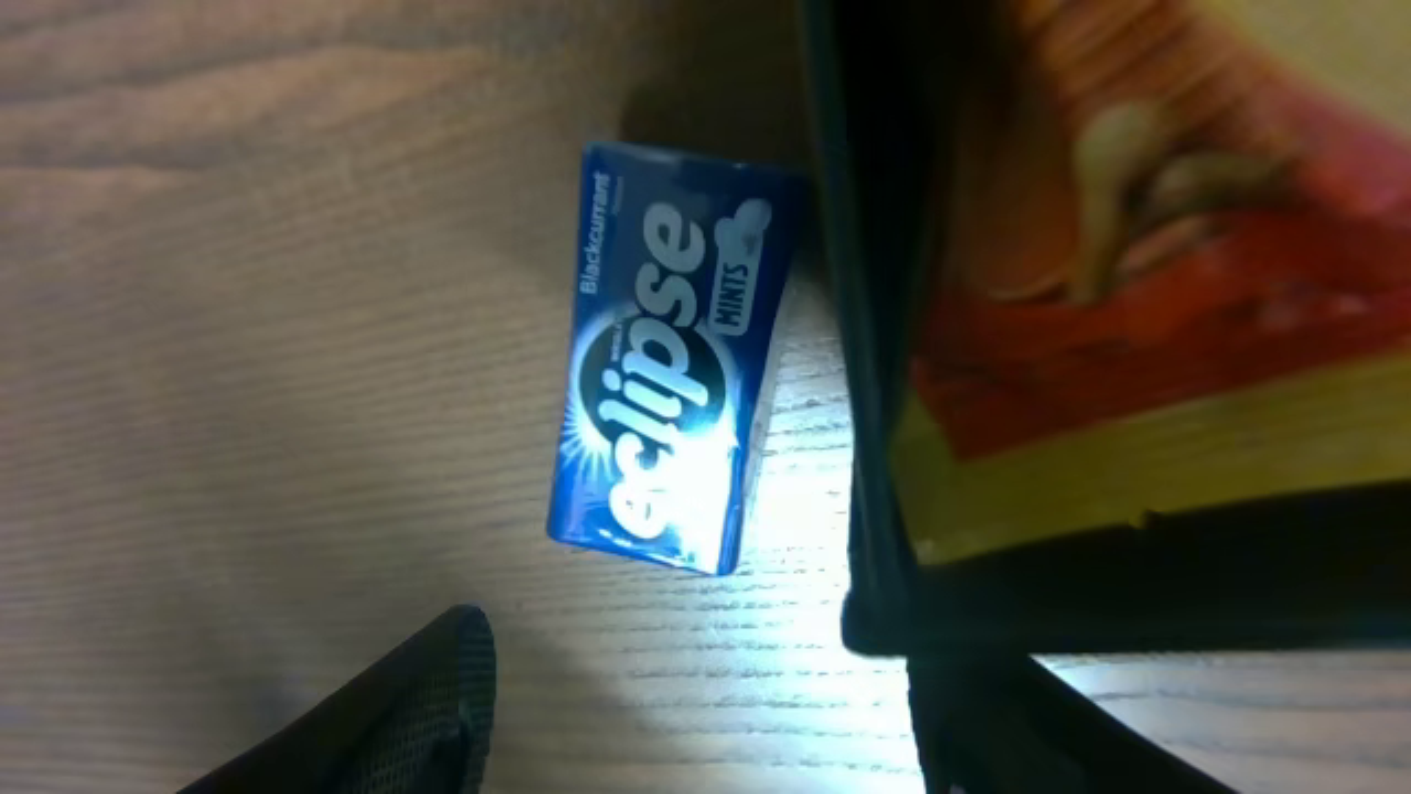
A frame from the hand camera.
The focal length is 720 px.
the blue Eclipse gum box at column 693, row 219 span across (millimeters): 34
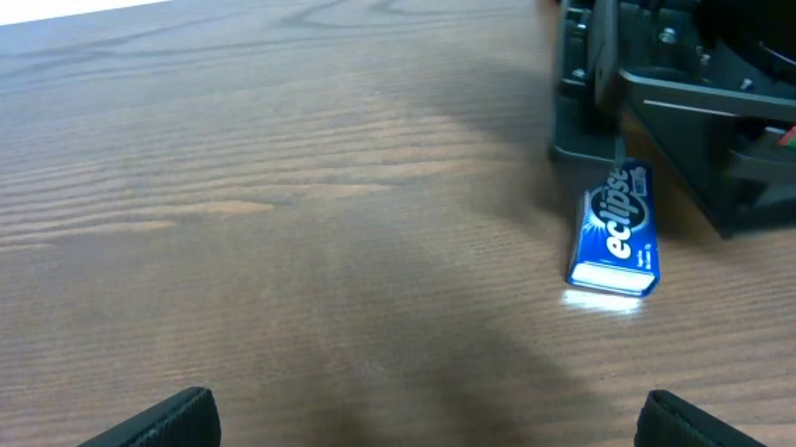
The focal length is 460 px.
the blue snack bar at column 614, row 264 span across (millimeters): 37
